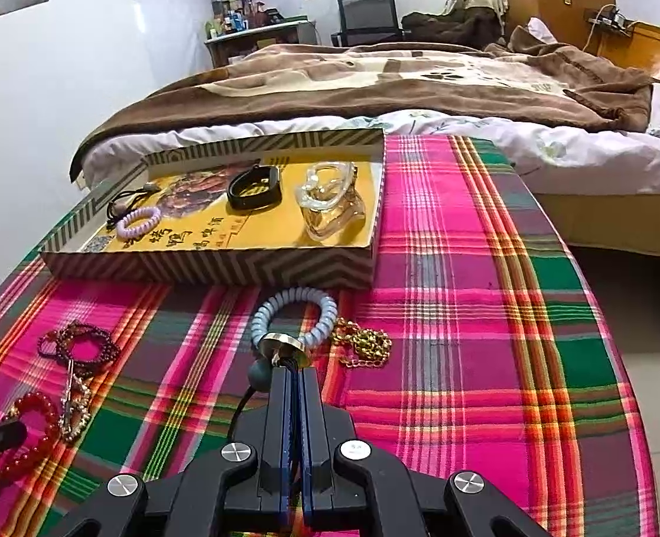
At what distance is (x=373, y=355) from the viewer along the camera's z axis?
0.641ft

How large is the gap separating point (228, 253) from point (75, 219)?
0.24 metres

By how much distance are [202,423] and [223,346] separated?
54 mm

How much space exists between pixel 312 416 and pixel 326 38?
3009 mm

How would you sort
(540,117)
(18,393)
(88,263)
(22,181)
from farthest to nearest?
1. (22,181)
2. (540,117)
3. (88,263)
4. (18,393)

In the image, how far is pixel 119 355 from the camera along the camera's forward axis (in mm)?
212

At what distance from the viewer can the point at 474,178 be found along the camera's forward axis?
349 millimetres

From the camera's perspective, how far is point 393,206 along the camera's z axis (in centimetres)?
31.9

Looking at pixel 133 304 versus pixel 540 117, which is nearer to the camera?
pixel 133 304

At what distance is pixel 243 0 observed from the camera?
2301 mm

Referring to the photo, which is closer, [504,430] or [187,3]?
[504,430]

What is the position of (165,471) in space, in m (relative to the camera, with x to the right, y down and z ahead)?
(-0.081, 0.102, 0.149)

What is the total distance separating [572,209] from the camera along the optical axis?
24.70 inches

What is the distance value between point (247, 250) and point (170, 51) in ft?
7.79

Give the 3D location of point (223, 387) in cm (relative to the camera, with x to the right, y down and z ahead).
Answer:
(-5.9, 6.7, 19.0)

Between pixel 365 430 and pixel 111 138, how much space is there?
94.6cm

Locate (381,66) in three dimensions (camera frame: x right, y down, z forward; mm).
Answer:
(200, -720, 1152)

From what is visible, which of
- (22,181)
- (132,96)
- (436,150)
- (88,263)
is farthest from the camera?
(132,96)

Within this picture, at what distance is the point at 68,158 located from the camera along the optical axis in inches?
50.92

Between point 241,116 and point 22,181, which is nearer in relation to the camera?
point 241,116

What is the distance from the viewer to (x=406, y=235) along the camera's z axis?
0.28 metres

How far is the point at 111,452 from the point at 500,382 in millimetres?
216

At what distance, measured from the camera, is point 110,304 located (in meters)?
0.26
